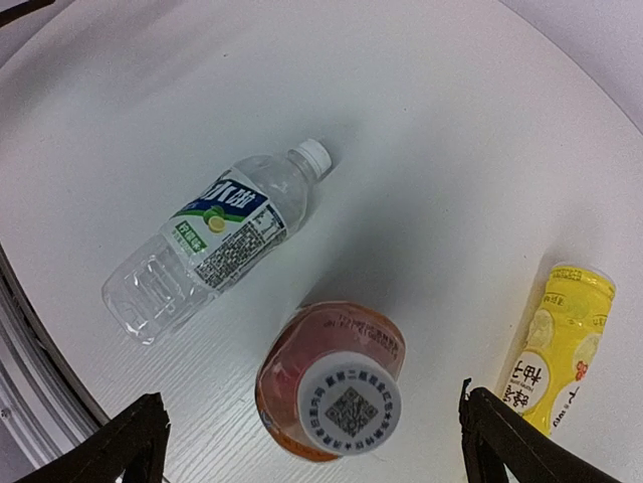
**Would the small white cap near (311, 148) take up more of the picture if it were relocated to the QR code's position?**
Yes

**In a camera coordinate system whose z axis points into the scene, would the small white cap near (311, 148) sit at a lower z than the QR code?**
No

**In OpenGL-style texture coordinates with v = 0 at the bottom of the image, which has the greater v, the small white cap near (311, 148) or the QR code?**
The small white cap

